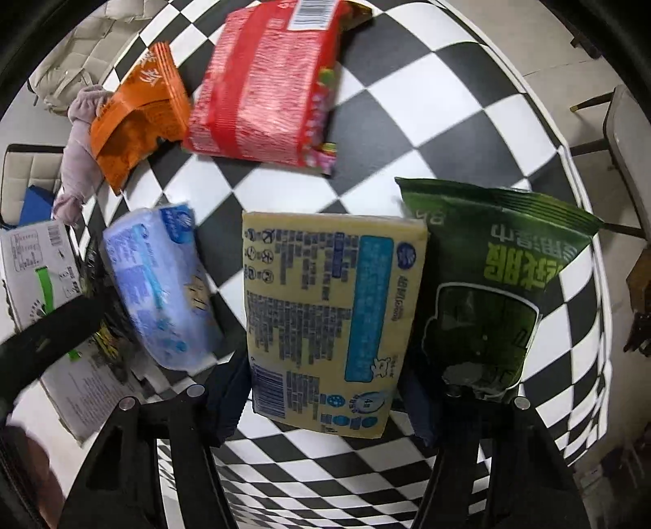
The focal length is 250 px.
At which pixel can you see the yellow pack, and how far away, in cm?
[330,318], 8.7 cm

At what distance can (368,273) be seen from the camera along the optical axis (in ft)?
0.266

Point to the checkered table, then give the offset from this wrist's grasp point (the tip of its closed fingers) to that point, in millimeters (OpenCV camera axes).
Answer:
(407, 134), offset (39, -103, -29)

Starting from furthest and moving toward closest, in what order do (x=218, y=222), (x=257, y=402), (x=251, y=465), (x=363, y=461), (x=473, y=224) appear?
(x=251, y=465)
(x=363, y=461)
(x=218, y=222)
(x=257, y=402)
(x=473, y=224)

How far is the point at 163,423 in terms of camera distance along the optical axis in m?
0.063

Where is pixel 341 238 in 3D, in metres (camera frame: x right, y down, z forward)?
(0.006, -0.012, 0.079)

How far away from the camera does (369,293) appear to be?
3.26 inches

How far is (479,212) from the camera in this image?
0.259ft

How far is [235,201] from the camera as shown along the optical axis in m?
0.130

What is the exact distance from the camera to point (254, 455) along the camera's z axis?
0.644 ft

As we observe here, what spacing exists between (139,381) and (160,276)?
0.599 feet

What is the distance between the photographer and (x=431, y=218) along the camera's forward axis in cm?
9.0

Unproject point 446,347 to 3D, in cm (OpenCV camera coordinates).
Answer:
(5.4, 3.1, 9.6)

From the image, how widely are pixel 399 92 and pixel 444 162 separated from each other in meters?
0.042

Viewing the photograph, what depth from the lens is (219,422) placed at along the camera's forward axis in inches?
2.66

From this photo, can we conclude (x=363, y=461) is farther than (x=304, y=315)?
Yes

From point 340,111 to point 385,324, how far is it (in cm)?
10.1

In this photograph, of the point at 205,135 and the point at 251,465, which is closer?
the point at 205,135

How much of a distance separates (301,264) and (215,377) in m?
0.056
